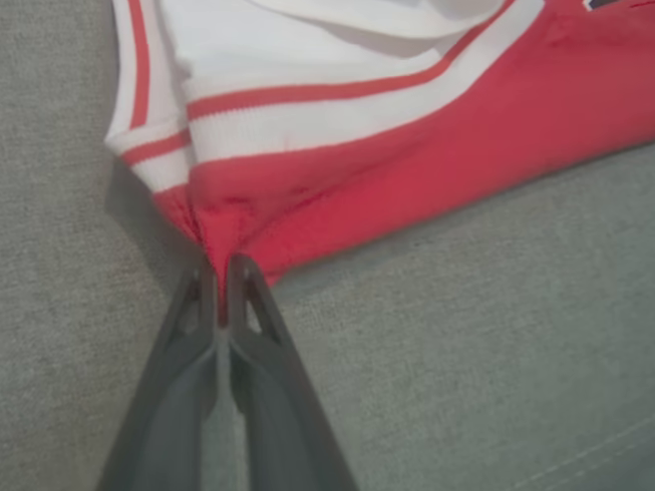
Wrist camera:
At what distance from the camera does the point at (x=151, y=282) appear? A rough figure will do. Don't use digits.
one hundred eighteen millimetres
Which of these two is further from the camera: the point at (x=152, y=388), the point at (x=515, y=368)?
the point at (x=515, y=368)
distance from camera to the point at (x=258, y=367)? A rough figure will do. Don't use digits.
seventy-six millimetres
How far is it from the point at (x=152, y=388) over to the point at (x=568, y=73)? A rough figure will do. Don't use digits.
one hundred ninety-six millimetres
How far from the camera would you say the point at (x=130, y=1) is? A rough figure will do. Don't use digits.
one hundred thirty-five millimetres
